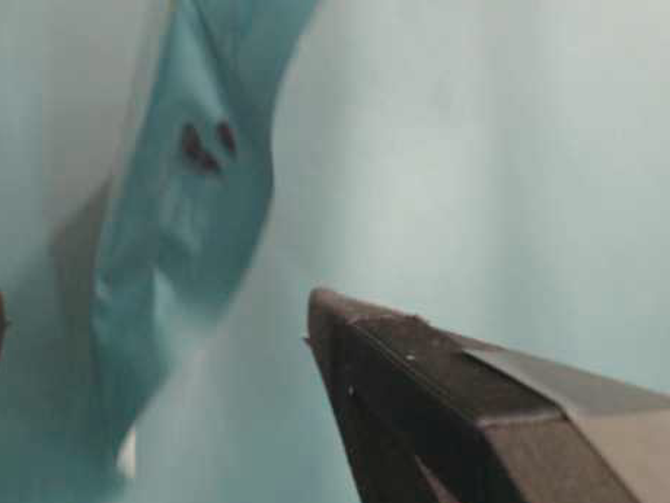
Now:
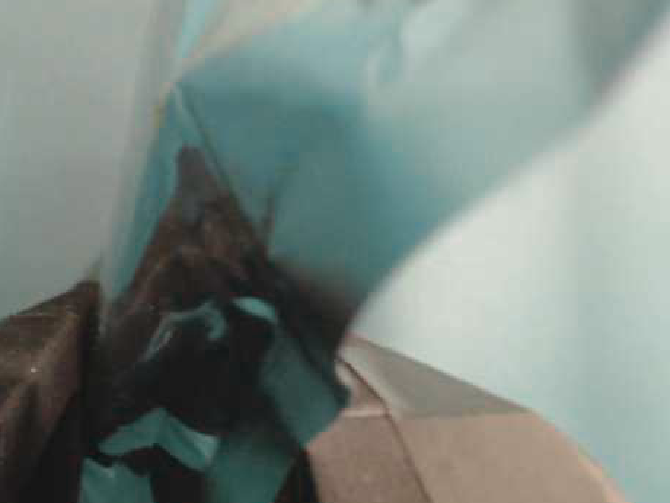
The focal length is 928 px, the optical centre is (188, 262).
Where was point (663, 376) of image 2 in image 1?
[579, 295]
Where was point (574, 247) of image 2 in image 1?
[512, 198]
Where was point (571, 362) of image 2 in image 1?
[507, 283]
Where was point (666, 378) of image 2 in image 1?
[582, 296]
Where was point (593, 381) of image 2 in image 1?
[524, 297]
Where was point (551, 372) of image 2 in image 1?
[490, 291]
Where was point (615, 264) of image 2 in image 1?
[544, 211]
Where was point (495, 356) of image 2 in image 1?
[447, 279]
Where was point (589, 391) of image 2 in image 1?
[520, 305]
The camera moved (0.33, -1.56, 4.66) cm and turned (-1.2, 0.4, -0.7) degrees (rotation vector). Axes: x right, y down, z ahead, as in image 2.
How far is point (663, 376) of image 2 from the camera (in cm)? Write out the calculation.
In image 1: (579, 295)
Lens distortion: small
Without the rotation = (579, 295) rotated by (1.2, -0.4, 0.7) degrees = (571, 280)
Disparity in y = 280 - 376 = -96 px
Pixels from centre = 280 - 262 = 18 px
Depth = (focal length * move down - pixels from centre * move ahead) / disparity = (928 * (-1.56) - 18 * 4.66) / (-96) = (-1447.68 - 83.88) / (-96) = -1531.56 / (-96) = 16.0 cm
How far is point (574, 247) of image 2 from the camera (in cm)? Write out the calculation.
In image 1: (512, 198)
Lens distortion: small
Without the rotation = (512, 198) rotated by (1.2, -0.4, 0.7) degrees = (506, 183)
Disparity in x = 506 - 574 = -68 px
Pixels from centre = 506 - 188 = 318 px
Depth = (focal length * move right - pixels from centre * move ahead) / disparity = (928 * 0.33 - 318 * 4.66) / (-68) = (306.24 - 1481.88) / (-68) = -1175.64 / (-68) = 17.3 cm
